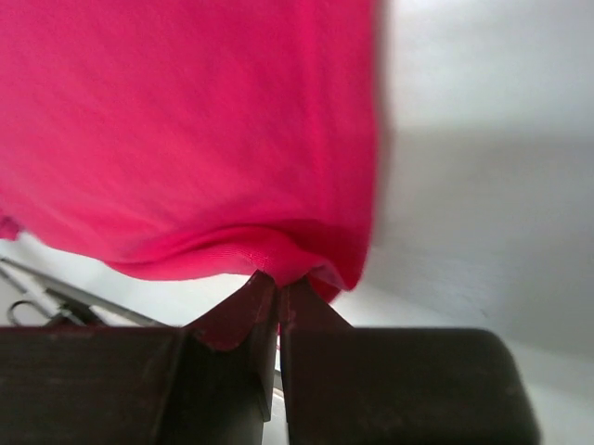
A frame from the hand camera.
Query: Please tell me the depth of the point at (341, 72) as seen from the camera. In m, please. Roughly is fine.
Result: ~0.09 m
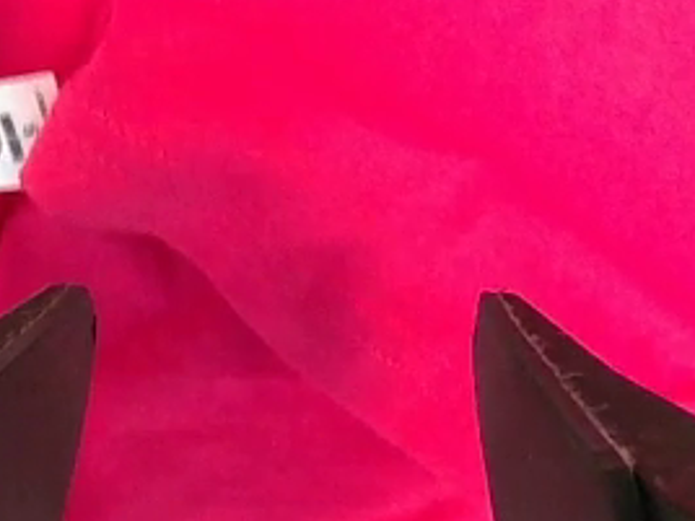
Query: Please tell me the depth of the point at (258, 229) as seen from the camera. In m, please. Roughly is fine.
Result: ~0.19 m
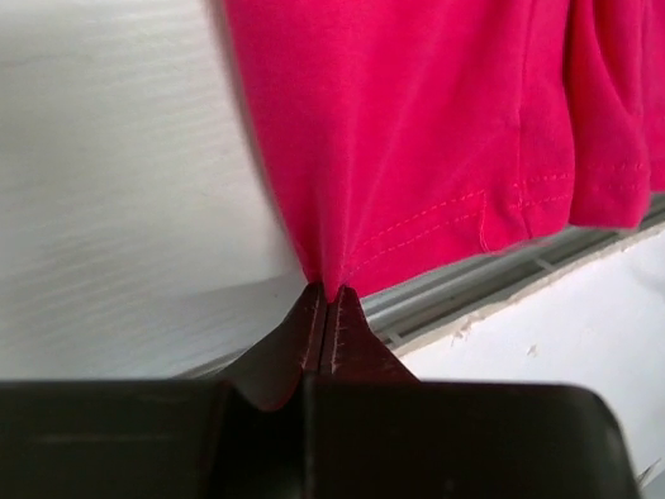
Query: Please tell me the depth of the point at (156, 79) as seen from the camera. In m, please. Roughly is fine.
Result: ~0.10 m
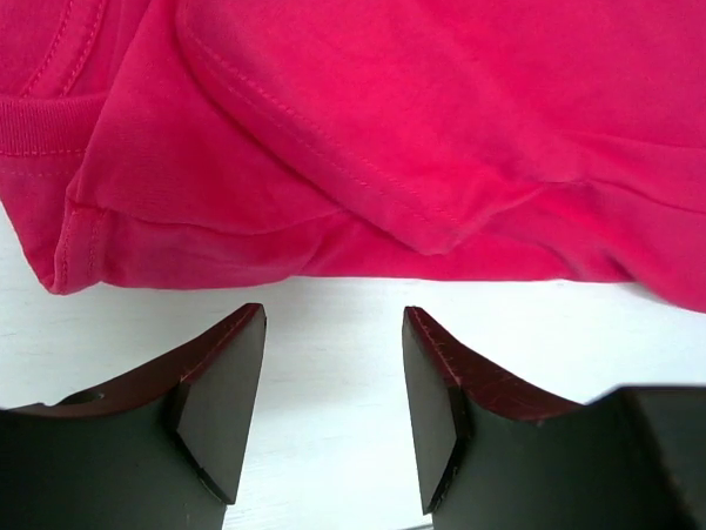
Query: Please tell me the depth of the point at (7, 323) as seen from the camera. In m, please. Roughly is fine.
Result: ~0.18 m
